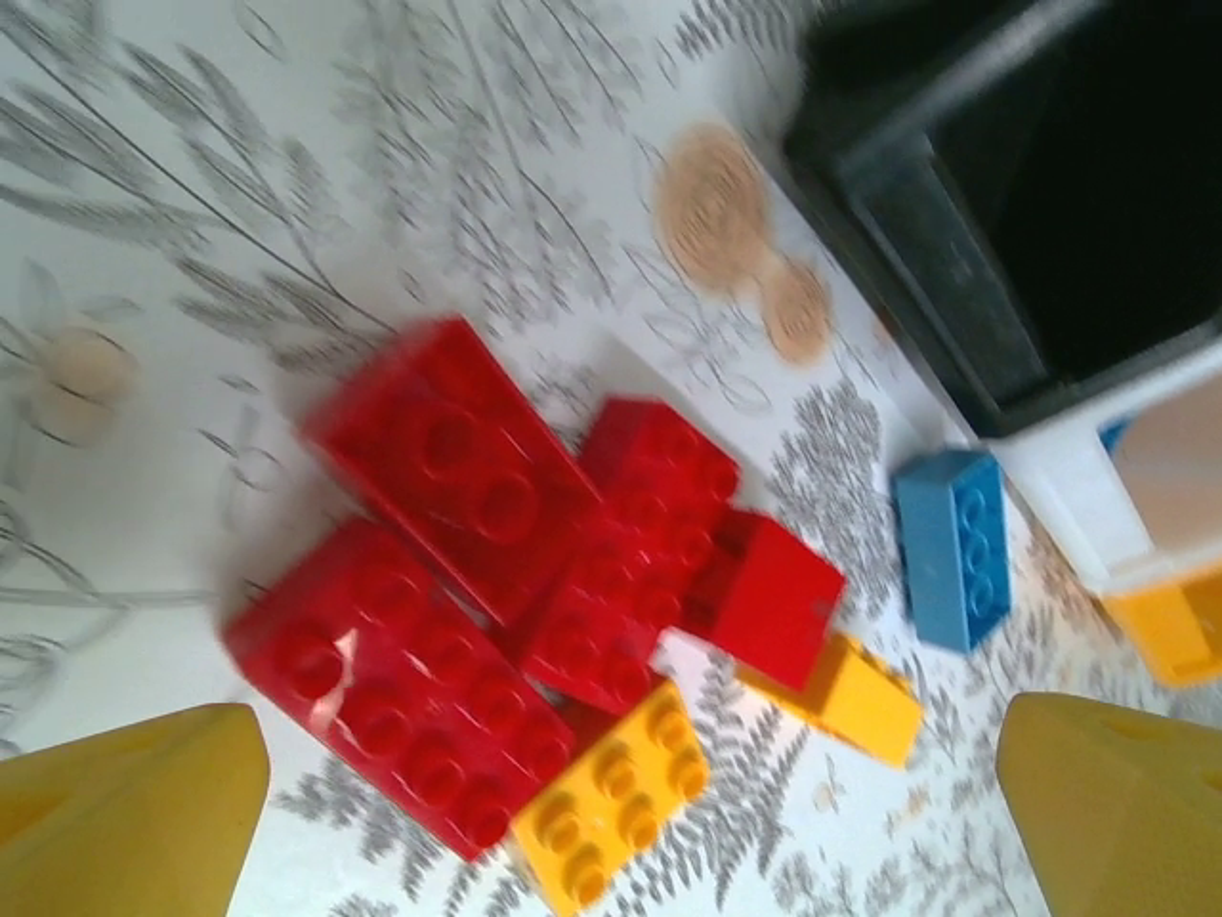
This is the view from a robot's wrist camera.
Q: How long do you think the red plastic brick at (358, 648) is?
Options: 3.1 cm | 6.2 cm
A: 6.2 cm
Q: What's farther from the viewpoint: the yellow lego at (604, 810) or the red plastic brick at (358, 648)?
Options: the red plastic brick | the yellow lego
A: the yellow lego
Q: Depth of the red lego at (760, 600) from the viewer?
Options: 6.1 cm | 16.8 cm | 10.1 cm | 28.0 cm
A: 16.8 cm
Q: how far away is the black bin at (1007, 163) from the camera in this shot
Options: 13.5 cm | 52.2 cm | 26.5 cm | 102.8 cm
A: 26.5 cm
